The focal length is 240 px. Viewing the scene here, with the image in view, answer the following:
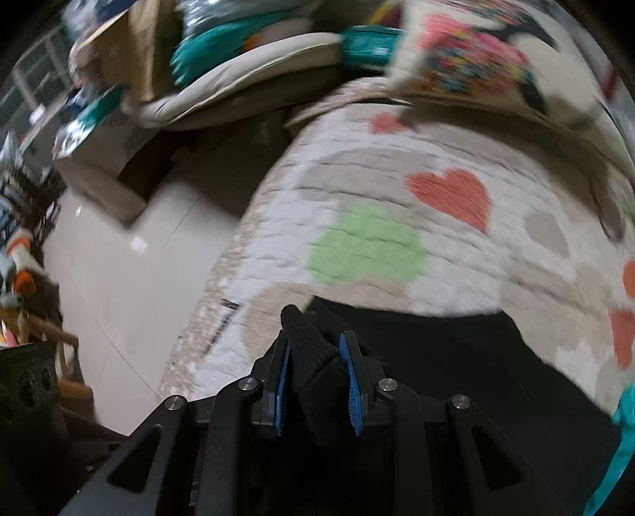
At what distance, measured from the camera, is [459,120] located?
21.1 centimetres

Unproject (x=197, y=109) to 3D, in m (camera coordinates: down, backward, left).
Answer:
(-0.307, -0.343, 0.218)

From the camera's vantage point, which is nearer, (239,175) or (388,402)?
(388,402)

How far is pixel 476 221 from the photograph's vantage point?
0.181m

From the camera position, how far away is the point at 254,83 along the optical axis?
0.966 ft

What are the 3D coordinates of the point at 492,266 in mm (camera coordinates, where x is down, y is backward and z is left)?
(-6, -165, -149)

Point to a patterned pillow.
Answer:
[468,52]

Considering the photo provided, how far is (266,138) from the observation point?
2.789ft

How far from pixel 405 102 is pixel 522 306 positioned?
10.45 inches

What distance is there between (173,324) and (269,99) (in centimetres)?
61.1

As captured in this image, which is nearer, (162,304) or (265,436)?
(265,436)

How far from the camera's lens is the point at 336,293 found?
17.6cm

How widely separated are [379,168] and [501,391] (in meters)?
0.217

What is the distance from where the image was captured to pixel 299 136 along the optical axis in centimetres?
27.2

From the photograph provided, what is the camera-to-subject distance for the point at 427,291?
0.556ft

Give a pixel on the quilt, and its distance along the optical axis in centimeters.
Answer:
(397,199), 20.2 centimeters

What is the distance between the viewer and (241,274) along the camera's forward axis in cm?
20.1

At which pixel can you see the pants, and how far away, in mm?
(445, 357), 140 mm

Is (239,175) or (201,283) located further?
(239,175)

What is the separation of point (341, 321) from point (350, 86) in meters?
0.329

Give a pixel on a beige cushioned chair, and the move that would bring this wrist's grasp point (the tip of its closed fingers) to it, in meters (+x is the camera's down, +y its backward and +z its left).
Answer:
(254, 72), offset (-0.347, -0.144, 0.093)
